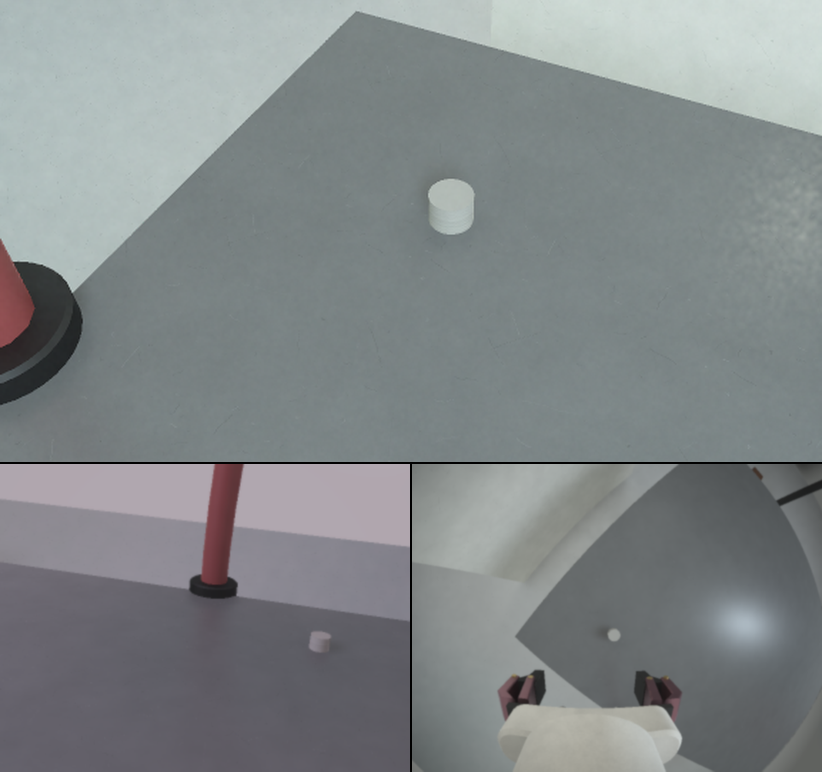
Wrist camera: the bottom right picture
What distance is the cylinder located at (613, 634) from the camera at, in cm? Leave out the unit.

43

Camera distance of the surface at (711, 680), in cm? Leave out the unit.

51

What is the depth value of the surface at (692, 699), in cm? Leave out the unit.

51

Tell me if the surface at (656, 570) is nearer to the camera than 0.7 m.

Yes.

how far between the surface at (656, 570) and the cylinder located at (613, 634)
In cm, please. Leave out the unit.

19

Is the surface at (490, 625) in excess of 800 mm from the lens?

Yes.

